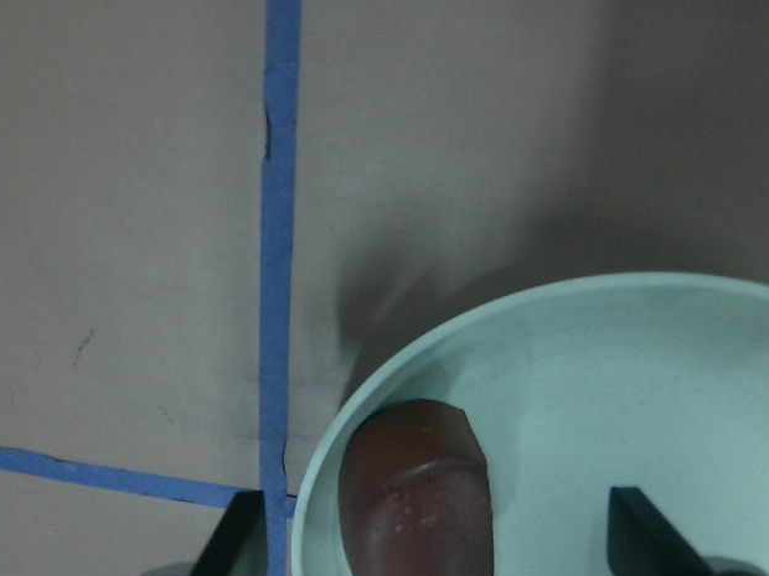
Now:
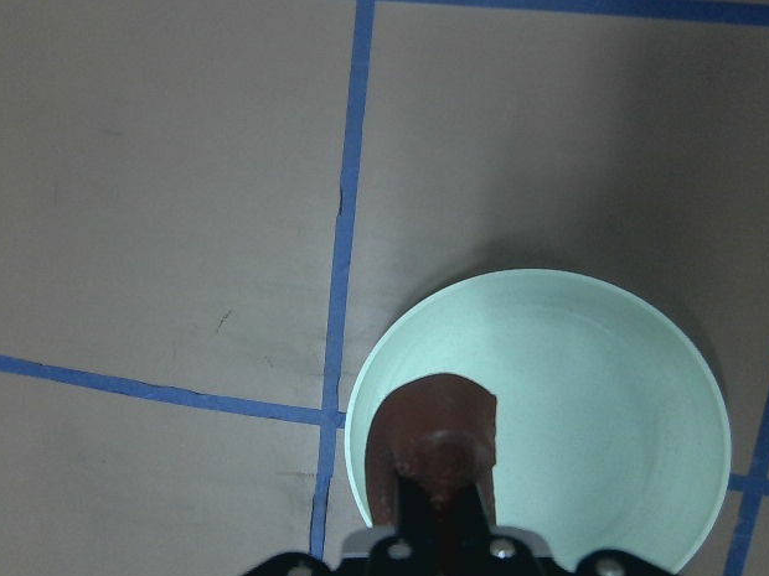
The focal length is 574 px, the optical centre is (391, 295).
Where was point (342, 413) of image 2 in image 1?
[293, 495]
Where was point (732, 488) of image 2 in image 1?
out of view
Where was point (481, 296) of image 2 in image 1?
[540, 316]
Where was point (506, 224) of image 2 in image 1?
[589, 174]
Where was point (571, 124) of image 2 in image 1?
out of view
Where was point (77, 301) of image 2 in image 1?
out of view
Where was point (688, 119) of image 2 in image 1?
out of view
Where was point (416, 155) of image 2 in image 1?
[410, 36]
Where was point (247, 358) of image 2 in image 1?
[130, 408]
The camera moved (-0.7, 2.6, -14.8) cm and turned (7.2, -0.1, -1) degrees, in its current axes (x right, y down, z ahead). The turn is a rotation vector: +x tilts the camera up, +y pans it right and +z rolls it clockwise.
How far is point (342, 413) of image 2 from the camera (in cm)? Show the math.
In image 1: (293, 495)
Lens distortion: small
Without the rotation = (293, 495) rotated by (-7.2, 0.1, 1) degrees = (284, 578)
Shift in y = 578 − 413 = 165 px
Pixels from centre = 578 − 295 = 283 px
Depth = (focal length × move down − pixels from centre × move ahead) ÷ shift = (574 × 2.6 − 283 × (-14.8)) ÷ 165 = (1492.4 − (-4188.4)) ÷ 165 = 5680.8 ÷ 165 = 34.4 cm
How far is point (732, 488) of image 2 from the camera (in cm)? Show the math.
In image 1: out of view, so can't triangulate
Depth by eye ≈ 31.5 cm
